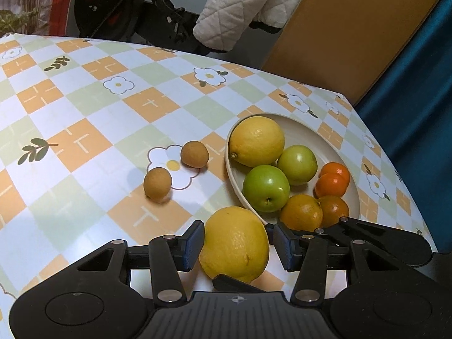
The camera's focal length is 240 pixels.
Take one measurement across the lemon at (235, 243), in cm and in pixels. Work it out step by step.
True size ≈ 4.8 cm
Edges: (231, 277), (240, 207)
Size in the image = √((240 − 231)² + (277 − 207)²) = 71 px
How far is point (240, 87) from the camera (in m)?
0.387
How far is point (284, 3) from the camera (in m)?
0.628
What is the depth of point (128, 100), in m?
0.263
